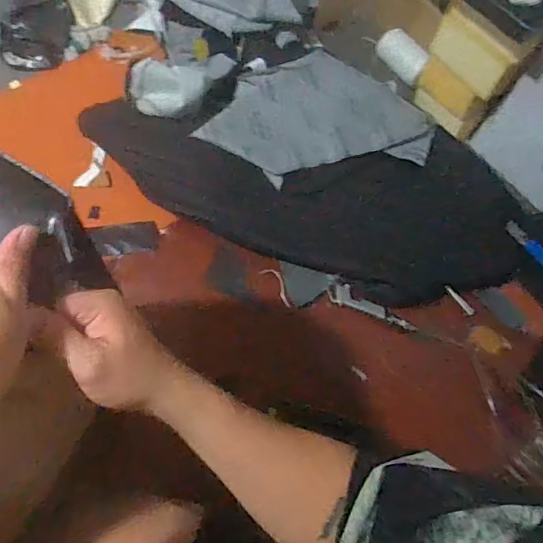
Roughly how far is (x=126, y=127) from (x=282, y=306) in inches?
18.13

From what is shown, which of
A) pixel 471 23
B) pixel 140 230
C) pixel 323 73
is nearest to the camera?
pixel 471 23

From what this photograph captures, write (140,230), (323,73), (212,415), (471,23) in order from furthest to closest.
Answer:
(323,73) → (140,230) → (471,23) → (212,415)

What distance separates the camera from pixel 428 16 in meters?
0.954

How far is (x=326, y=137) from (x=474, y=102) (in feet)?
0.888

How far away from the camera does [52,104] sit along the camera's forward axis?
97.1 cm

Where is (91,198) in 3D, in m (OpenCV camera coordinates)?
(-0.345, -0.141, 0.880)

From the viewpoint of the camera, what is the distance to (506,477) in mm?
750

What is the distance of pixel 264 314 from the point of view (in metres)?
0.873

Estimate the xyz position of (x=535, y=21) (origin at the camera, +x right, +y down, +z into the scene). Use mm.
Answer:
(414, -395, 739)

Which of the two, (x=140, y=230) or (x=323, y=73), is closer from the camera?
(x=140, y=230)

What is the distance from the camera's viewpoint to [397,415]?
2.660ft

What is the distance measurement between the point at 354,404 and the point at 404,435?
88 millimetres

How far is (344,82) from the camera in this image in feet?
3.120

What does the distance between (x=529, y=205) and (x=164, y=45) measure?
0.855 metres

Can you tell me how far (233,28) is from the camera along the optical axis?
0.963m

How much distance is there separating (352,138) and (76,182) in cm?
54.2

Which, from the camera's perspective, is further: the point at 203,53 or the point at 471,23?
the point at 203,53

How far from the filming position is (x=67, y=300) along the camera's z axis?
0.339 m

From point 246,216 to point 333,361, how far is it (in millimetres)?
303

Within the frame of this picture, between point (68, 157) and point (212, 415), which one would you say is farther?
point (68, 157)

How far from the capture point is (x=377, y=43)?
1.051m

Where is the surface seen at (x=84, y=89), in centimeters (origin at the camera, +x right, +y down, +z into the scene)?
(-41.2, -40.0, 98.8)
